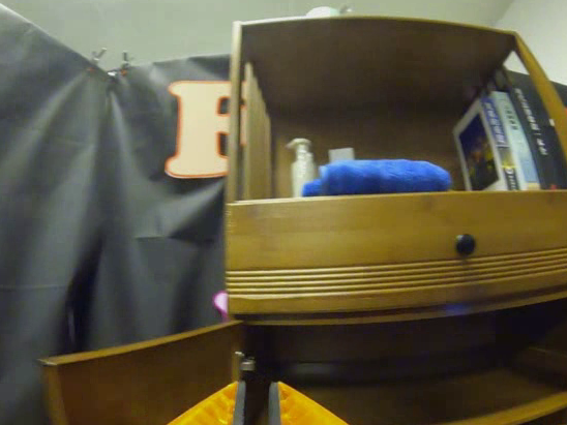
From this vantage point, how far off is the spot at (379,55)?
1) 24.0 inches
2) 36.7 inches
1
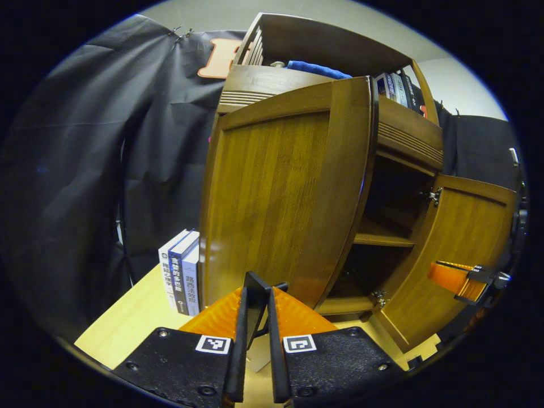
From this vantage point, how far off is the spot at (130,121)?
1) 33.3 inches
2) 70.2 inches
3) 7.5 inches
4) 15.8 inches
4
